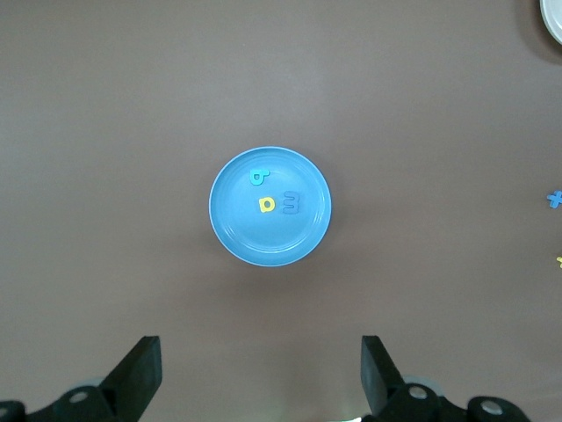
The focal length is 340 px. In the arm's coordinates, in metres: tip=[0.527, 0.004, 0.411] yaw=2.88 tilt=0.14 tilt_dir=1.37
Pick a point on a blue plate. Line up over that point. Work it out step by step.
Blue plate: pixel (270, 202)
Where the gripper would land: (275, 197)
Gap right in the image ≈ -0.008 m
Gap up in the image ≈ -0.008 m
Image right, in the arm's axes = (cos(yaw), sin(yaw)) = (cos(2.88), sin(2.88)) = (-0.966, 0.259)
Image up, in the arm's axes = (-sin(yaw), cos(yaw)) = (-0.259, -0.966)
Move = gap right × image right + gap up × image up = -0.008 × (-0.966, 0.259) + (-0.008) × (-0.259, -0.966) = (0.010, 0.006) m
Goal = tip + move = (0.527, 0.004) + (0.010, 0.006) = (0.537, 0.010) m
Distance to move = √(0.010² + 0.006²) = 0.012 m
Lined up before moving (within 0.02 m)? 0.012 < 0.02, so yes
